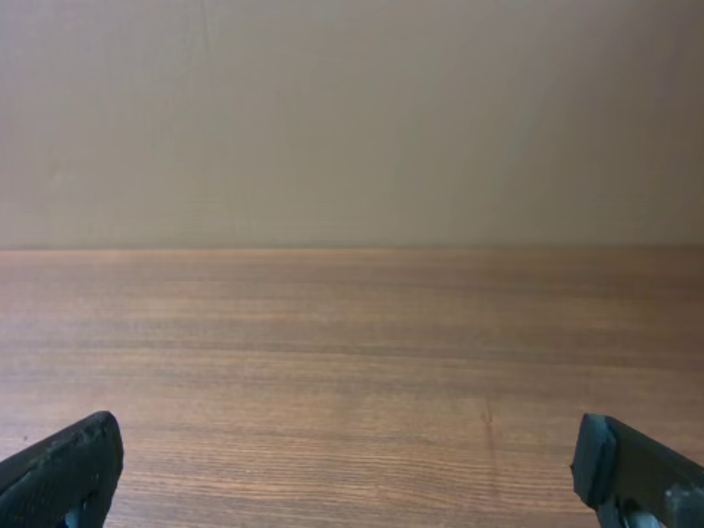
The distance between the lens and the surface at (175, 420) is 36.4 cm.
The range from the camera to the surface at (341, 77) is 55.1 cm.
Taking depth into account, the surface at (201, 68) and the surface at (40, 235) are 35.0 cm apart.
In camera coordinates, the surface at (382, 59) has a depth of 53.9 cm.
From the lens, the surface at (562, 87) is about 53.5 cm away.
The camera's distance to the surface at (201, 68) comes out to 56.1 cm.
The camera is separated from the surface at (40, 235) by 68.1 cm.
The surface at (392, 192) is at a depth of 61.0 cm.
